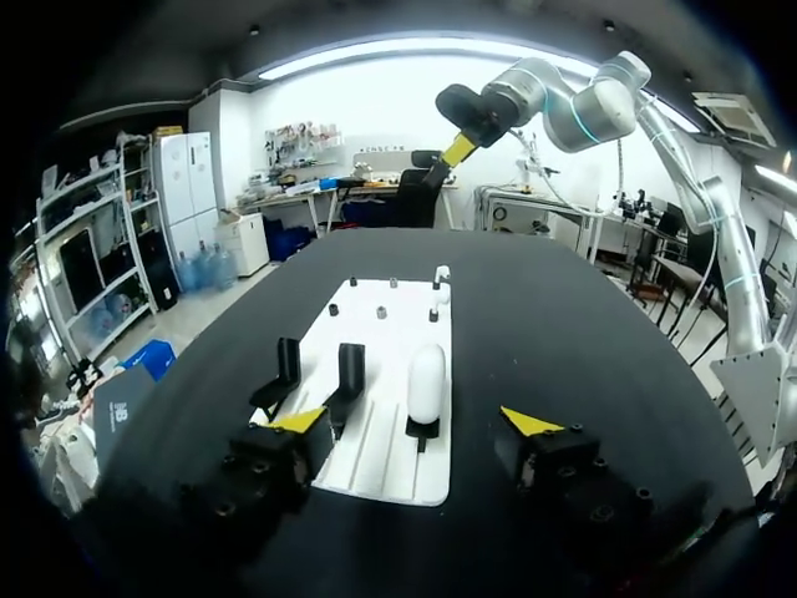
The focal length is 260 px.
Planning a pinch grasp on the case: how wide is it (cm)? Roughly is fine. Return JSON.
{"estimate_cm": 2}
Estimate the actual length of the case. Measure in cm. Roughly is fine. Return JSON.
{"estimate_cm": 5}
